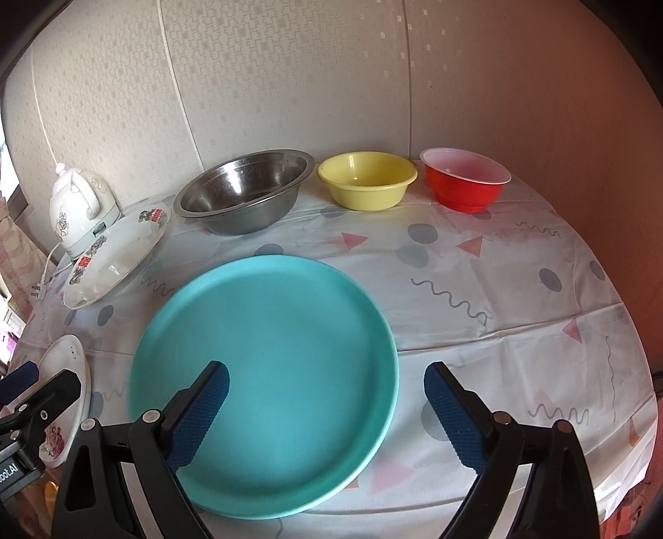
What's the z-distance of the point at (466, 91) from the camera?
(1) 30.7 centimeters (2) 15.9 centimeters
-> (1) 30.7 centimeters
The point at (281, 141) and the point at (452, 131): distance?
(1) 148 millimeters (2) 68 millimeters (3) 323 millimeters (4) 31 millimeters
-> (3) 323 millimeters
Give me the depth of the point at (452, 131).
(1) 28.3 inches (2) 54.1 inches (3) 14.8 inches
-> (3) 14.8 inches
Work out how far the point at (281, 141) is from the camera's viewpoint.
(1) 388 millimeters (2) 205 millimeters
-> (1) 388 millimeters
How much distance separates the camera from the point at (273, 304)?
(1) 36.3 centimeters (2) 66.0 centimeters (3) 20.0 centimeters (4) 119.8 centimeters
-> (3) 20.0 centimeters
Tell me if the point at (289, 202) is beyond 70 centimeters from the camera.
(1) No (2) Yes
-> (1) No
